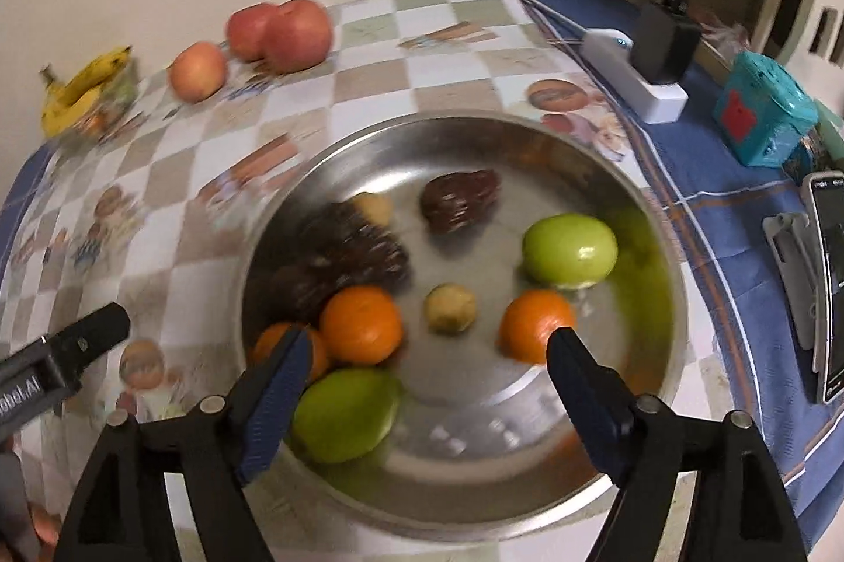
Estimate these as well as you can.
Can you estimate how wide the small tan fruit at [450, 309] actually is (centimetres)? 2.5
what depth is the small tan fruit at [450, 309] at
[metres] 0.168
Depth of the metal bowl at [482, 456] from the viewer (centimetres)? 14.7
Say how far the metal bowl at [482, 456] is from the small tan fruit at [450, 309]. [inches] 3.0
